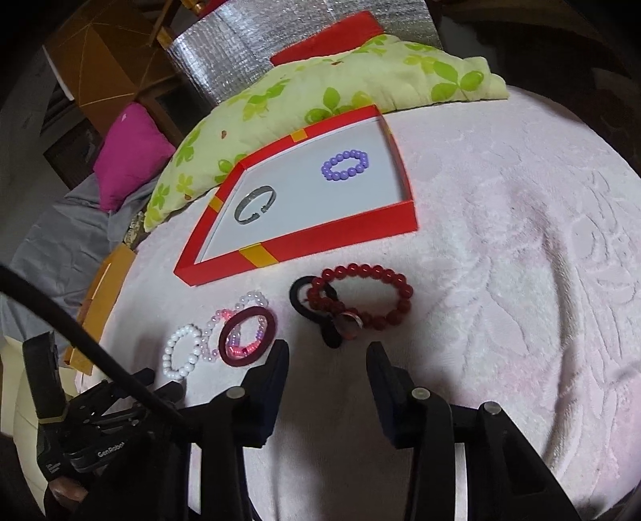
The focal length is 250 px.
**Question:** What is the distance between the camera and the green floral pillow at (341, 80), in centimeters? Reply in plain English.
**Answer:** The range from the camera to the green floral pillow at (341, 80) is 30.3cm.

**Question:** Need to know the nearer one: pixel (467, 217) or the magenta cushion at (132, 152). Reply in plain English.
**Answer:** Between pixel (467, 217) and the magenta cushion at (132, 152), the lens is nearest to pixel (467, 217).

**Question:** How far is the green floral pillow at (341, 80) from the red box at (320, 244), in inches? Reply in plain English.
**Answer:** The estimated distance from the red box at (320, 244) to the green floral pillow at (341, 80) is 12.5in.

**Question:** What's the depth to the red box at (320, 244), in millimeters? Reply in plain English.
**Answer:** The estimated depth of the red box at (320, 244) from the camera is 200mm.

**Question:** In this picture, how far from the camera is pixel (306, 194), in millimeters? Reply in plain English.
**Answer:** The range from the camera to pixel (306, 194) is 265mm.

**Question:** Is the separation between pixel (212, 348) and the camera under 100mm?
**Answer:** no

